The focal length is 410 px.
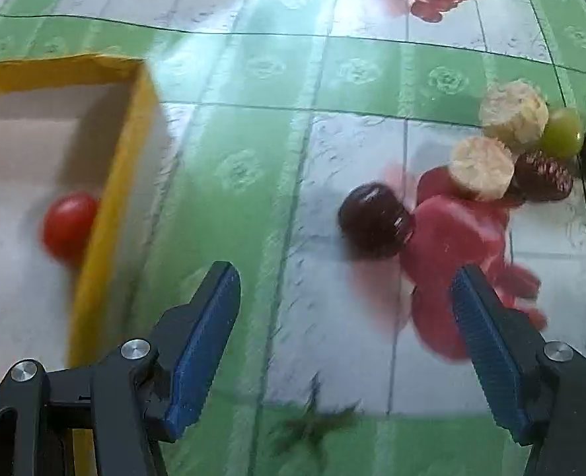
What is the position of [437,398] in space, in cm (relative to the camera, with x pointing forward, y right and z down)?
(13.9, 5.2, 6.2)

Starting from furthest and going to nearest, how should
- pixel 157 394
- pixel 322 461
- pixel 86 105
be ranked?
pixel 86 105
pixel 322 461
pixel 157 394

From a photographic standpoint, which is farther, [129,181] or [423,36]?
[423,36]

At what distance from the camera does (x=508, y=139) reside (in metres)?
0.167

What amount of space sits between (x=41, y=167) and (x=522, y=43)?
29.8 cm

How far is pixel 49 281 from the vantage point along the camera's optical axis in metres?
0.166

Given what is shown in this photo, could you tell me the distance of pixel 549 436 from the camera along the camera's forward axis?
0.175 feet

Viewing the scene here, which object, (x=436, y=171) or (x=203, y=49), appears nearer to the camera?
(x=436, y=171)

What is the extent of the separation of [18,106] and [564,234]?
0.297 metres

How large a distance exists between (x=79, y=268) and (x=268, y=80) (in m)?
0.136

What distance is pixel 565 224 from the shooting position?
0.527 feet

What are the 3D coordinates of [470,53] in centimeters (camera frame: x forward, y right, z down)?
(20.4, 10.3, -10.6)

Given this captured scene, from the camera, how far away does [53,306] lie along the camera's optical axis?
0.161 m

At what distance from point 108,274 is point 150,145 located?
6.5 cm

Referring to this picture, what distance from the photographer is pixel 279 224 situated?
0.173 metres

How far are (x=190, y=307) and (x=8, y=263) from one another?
0.452 feet

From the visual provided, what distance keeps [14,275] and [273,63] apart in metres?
0.179

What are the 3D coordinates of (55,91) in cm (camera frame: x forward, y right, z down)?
(17.8, -12.8, -7.0)

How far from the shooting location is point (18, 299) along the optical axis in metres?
0.163

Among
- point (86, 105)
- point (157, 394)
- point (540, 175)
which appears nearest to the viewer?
point (157, 394)

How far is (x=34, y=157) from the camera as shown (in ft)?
0.628

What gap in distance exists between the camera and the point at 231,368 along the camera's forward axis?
151 millimetres

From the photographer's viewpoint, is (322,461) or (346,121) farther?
(346,121)
